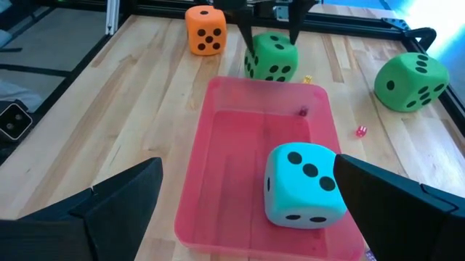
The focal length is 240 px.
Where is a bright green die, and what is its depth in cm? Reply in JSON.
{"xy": [412, 78], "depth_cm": 39.1}
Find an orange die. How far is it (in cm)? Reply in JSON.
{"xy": [205, 20], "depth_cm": 47.4}
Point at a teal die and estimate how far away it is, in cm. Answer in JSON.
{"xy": [304, 202], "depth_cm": 23.7}
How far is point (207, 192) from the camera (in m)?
0.323
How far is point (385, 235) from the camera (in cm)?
7.8
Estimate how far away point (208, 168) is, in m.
0.347
